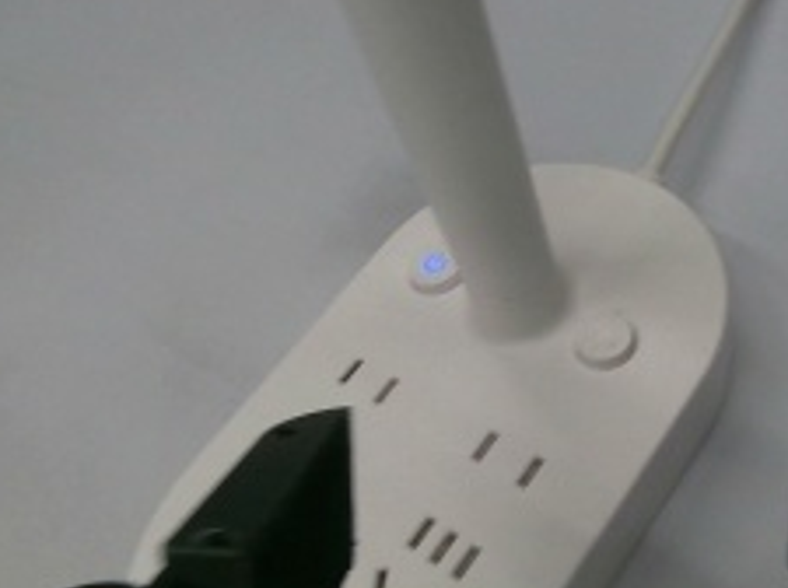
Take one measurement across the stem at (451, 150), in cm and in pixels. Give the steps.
True span ≈ 2.1 cm
Edges: (413, 167), (516, 123)
Span in the image = √((516 - 413)² + (167 - 123)²) = 112 px
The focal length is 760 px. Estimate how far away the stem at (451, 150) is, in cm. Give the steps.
Depth = focal length · true span / span in the image = 760 · 2.1 / 112 = 14.2 cm
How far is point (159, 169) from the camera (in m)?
0.31
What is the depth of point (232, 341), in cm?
25.3
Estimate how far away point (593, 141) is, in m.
0.26
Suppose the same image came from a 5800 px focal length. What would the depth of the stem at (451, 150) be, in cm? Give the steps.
Depth = focal length · true span / span in the image = 5800 · 2.1 / 112 = 108.8 cm
